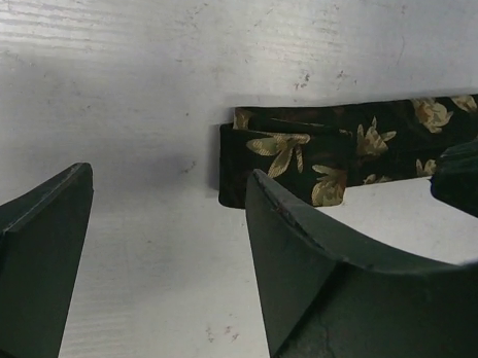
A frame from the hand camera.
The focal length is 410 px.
- side-to-side offset of the fabric near (319,150) from fingertips
- right: 6.9 cm
- How far in the gripper's pointing direction does the fabric near (319,150) lie beyond the fingertips?
- 3.0 cm
